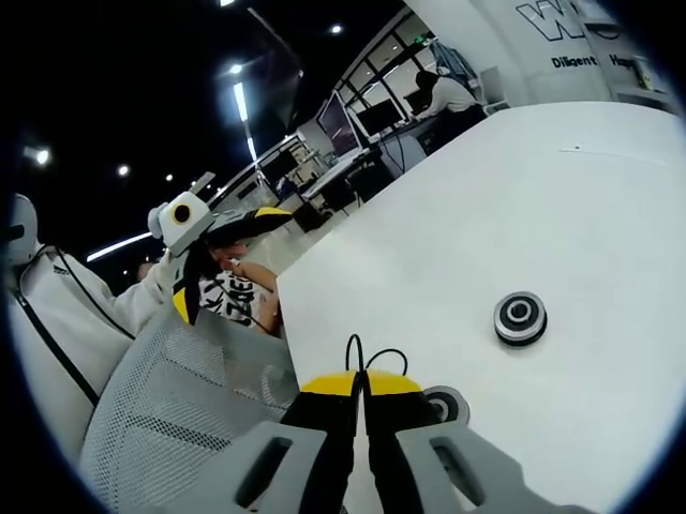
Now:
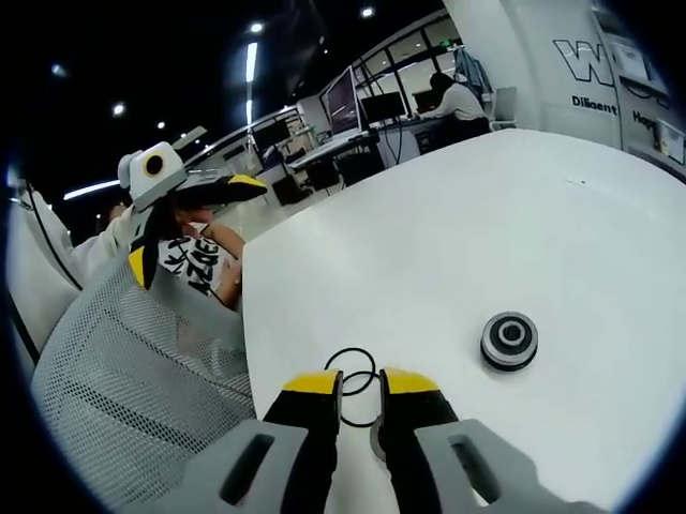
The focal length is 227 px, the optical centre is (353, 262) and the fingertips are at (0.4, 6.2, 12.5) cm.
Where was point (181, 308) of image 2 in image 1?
[228, 341]
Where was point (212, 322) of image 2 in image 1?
[259, 350]
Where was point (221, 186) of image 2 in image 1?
[249, 221]
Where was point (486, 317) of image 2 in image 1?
[495, 301]
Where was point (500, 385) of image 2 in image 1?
[515, 359]
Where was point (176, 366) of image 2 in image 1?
[232, 394]
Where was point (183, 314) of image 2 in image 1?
[230, 346]
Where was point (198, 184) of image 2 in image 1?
[227, 223]
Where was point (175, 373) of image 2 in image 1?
[232, 399]
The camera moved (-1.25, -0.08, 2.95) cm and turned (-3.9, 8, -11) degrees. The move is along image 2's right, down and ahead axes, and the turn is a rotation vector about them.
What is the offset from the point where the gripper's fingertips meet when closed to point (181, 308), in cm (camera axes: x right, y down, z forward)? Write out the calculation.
Same point in image 1: (228, 341)
Lens distortion: too large to triangulate
Estimated depth ≈ 20.9 cm
Right of the camera ≈ -20.5 cm
Down from the camera ≈ 5.5 cm
Offset = (right, down, depth) - fingertips = (-20.5, 5.5, 20.9) - (0.4, 6.2, 12.5) = (-20.9, -0.7, 8.4) cm
Between the fingers? no
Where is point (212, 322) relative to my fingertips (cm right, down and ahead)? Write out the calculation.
Same point in image 1: (259, 350)
Lens distortion: too large to triangulate
Estimated depth ≈ 23.6 cm
Right of the camera ≈ -17.5 cm
Down from the camera ≈ 7.5 cm
Offset = (right, down, depth) - fingertips = (-17.5, 7.5, 23.6) - (0.4, 6.2, 12.5) = (-17.9, 1.3, 11.1) cm
Between the fingers? no
